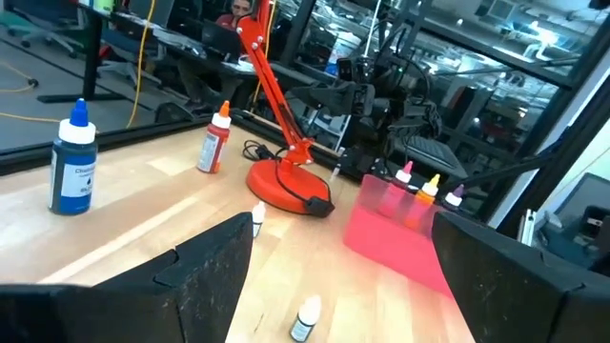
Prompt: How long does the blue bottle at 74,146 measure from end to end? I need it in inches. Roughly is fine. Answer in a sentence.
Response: I make the blue bottle at 74,146 about 5 in.

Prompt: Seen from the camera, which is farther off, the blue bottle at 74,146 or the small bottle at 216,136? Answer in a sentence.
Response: I think the small bottle.

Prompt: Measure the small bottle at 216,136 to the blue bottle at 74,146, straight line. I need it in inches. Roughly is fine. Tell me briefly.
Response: approx 8 in

